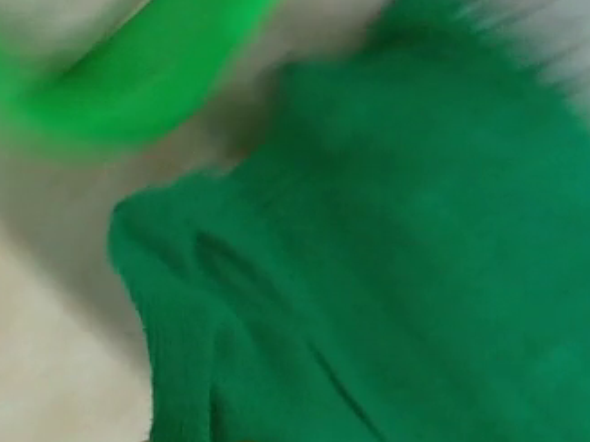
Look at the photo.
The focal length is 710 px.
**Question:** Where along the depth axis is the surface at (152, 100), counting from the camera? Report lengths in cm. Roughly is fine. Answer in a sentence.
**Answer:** I'd estimate 26 cm.

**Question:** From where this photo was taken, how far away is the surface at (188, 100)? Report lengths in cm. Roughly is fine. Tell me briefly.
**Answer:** About 27 cm.

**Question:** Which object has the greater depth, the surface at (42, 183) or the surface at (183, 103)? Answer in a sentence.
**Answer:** The surface at (42, 183) is further away.

